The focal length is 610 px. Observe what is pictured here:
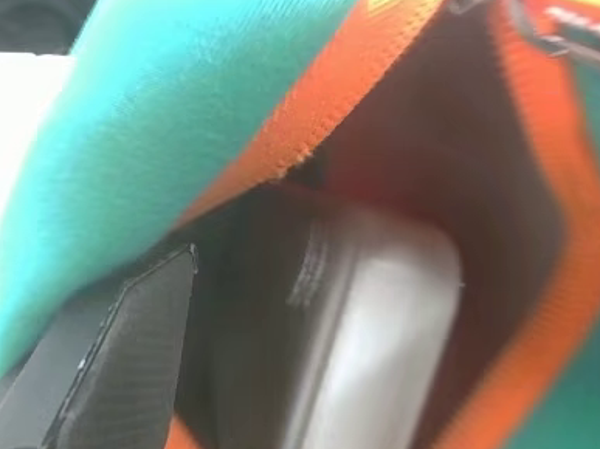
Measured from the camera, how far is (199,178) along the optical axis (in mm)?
77

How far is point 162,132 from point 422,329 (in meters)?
0.06

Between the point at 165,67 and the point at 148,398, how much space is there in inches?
1.59

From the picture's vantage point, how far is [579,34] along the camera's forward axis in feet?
0.24

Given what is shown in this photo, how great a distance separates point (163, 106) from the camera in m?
0.07

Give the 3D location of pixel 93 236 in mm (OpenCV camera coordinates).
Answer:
(-24, 1, 74)

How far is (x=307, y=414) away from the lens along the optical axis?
0.10m

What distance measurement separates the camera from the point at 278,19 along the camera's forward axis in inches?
2.81

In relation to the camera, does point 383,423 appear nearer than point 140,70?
No

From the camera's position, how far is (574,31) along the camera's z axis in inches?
2.83

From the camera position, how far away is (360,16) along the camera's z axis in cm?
7.3

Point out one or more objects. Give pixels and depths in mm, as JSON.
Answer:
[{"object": "white box", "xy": [358, 372], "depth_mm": 102}]

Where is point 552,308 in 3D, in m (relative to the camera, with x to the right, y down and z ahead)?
(0.040, 0.014, 0.096)

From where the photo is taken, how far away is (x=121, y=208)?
74 millimetres

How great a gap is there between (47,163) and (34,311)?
0.058ft

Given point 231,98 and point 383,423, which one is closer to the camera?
point 231,98
